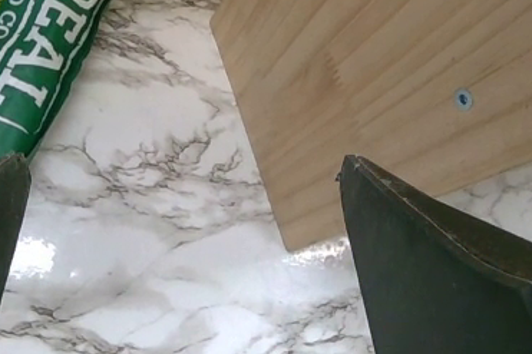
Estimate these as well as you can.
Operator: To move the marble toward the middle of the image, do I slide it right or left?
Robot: right
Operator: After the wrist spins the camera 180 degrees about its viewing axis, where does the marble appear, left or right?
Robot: right
